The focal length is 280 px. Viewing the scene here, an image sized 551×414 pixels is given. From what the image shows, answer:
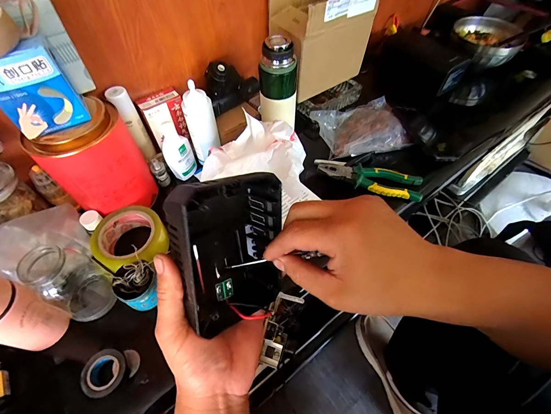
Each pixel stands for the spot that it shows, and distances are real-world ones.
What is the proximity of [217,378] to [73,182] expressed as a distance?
0.347 meters

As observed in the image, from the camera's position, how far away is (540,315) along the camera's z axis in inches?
8.81

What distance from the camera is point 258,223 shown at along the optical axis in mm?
281

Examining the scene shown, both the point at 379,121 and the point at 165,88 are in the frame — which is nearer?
the point at 165,88

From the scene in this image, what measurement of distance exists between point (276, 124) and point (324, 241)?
32.6cm

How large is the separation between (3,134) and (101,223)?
0.594 feet

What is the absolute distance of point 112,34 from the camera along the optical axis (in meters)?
0.424

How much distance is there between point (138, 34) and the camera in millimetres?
446

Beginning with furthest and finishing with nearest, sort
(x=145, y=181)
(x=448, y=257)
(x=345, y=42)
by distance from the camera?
(x=345, y=42) > (x=145, y=181) > (x=448, y=257)

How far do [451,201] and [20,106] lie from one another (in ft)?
3.375

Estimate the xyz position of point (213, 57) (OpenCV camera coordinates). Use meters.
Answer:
(-0.119, -0.289, 0.546)

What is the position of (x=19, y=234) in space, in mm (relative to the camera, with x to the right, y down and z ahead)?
(-365, 39, 402)

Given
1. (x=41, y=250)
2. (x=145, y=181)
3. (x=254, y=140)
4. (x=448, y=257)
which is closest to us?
(x=448, y=257)

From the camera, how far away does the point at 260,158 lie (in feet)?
1.342

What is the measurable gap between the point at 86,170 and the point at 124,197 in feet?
0.248

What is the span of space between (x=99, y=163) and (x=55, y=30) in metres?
0.167

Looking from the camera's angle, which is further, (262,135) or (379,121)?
(379,121)

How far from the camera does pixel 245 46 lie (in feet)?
1.865

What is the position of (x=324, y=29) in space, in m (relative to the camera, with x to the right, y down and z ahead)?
(0.087, -0.315, 0.502)

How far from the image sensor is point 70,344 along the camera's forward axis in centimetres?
42.6

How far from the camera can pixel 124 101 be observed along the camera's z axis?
18.19 inches

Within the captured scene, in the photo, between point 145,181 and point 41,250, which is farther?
point 145,181

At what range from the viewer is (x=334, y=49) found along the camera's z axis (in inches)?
22.48
